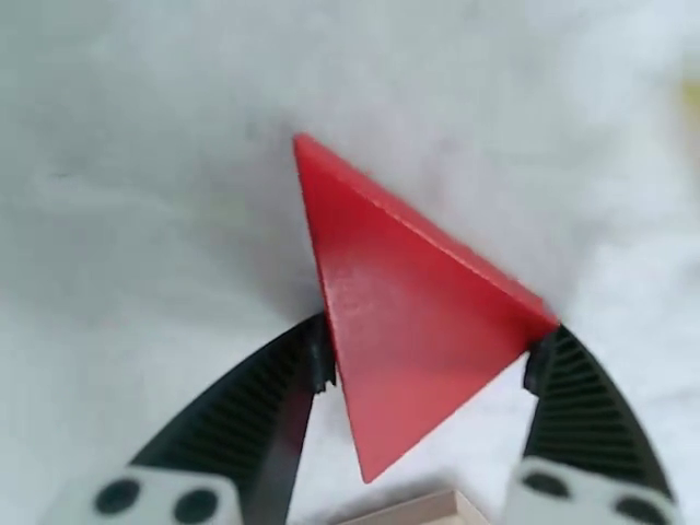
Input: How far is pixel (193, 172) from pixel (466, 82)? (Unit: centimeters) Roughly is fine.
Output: about 6 centimeters
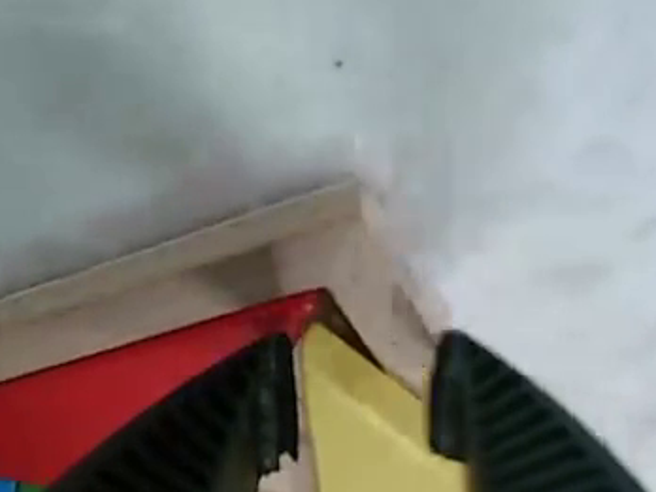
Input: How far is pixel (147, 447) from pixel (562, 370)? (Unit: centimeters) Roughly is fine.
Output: about 8 centimeters
